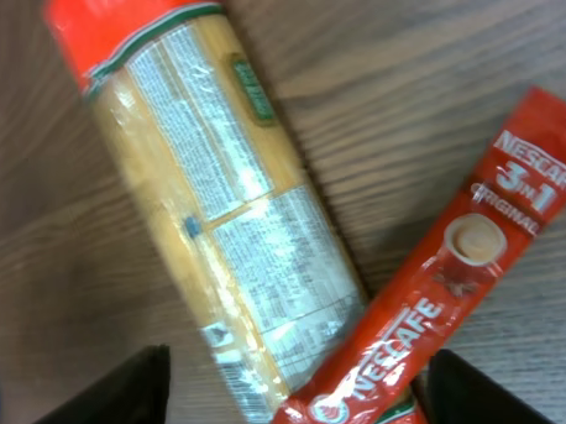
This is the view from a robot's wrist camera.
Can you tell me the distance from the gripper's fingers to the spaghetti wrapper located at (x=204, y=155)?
Roughly 10 cm.

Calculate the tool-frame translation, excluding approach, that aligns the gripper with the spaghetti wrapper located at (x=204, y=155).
Left 4 cm, then up 3 cm.

